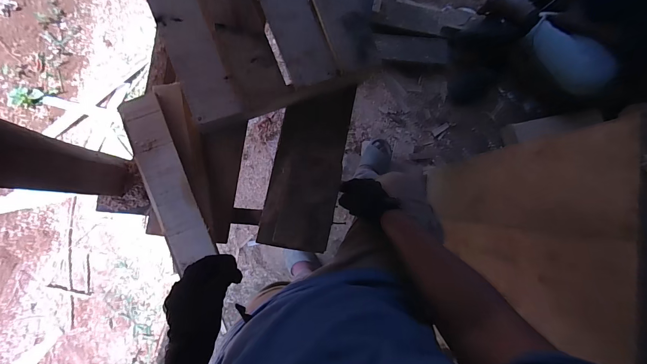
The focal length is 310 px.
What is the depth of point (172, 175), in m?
0.619
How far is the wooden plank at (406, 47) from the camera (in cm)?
144.3
